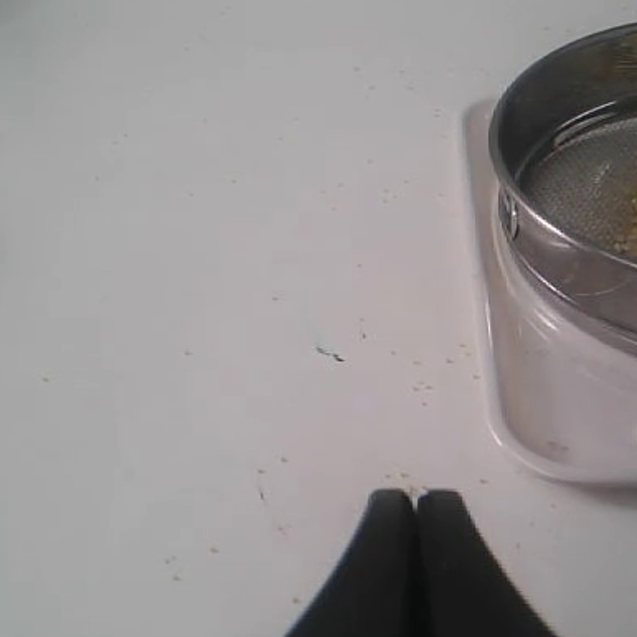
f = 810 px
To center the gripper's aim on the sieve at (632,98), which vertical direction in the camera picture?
up

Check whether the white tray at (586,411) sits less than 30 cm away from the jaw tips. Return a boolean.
true

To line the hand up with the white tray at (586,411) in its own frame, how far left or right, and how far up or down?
6.6 cm right, 6.0 cm down

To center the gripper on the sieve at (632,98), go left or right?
right

